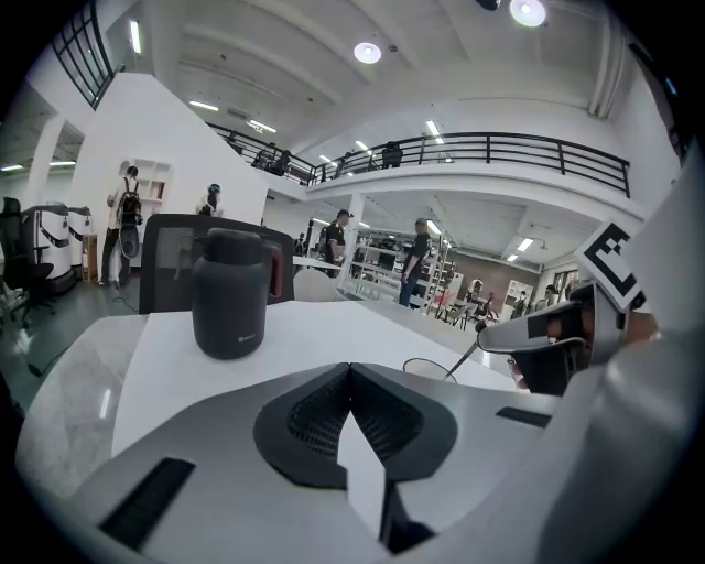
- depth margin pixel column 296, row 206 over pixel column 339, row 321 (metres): 5.3
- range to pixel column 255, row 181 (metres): 2.7
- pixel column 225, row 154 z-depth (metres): 2.1
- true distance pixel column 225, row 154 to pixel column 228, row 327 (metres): 3.7
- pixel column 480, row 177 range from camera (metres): 1.8
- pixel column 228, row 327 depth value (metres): 0.2
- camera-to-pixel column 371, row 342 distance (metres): 0.4
